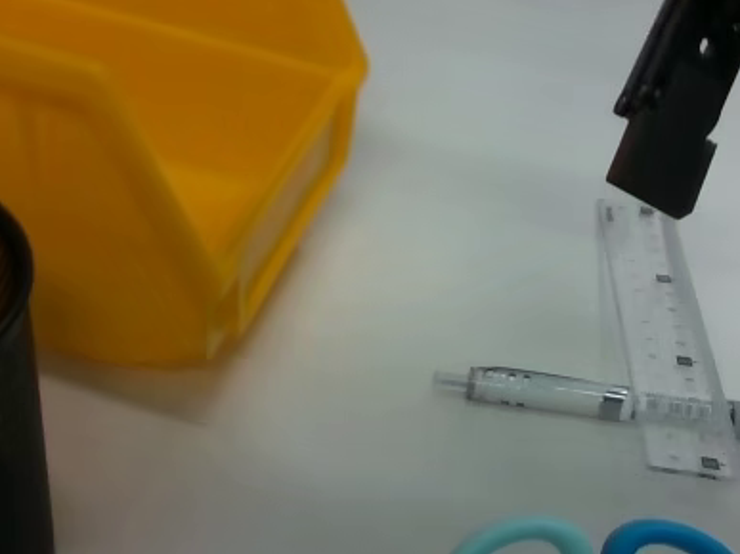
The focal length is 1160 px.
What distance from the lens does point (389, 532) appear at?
1.121ft

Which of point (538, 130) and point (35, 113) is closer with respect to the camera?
point (35, 113)

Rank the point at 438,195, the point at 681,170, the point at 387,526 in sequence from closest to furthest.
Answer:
the point at 681,170, the point at 387,526, the point at 438,195

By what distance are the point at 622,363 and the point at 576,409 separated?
0.035 m

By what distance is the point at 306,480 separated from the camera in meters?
0.353

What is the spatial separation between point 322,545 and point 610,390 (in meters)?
0.113

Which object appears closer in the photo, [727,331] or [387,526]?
[387,526]

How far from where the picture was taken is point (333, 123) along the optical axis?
413 millimetres

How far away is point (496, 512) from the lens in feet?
1.154

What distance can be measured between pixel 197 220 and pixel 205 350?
0.106 metres

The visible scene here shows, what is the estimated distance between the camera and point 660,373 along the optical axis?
39.5cm

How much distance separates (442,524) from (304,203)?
4.98 inches

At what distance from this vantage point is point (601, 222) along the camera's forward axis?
1.558ft

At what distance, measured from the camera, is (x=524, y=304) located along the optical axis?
431 millimetres

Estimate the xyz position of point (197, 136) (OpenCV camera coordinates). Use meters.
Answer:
(-0.067, -0.055, 0.453)

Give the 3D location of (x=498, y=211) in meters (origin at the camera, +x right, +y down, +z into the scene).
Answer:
(0.052, -0.027, 0.475)

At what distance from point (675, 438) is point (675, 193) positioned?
0.111 m

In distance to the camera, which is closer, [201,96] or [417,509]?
[417,509]

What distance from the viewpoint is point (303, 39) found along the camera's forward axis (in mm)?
421

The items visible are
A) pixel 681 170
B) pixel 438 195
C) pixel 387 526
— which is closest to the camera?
pixel 681 170

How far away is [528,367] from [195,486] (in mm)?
126

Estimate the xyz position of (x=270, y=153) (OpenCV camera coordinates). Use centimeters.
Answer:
(-3.8, -4.7, 44.8)

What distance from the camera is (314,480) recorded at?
1.159 ft
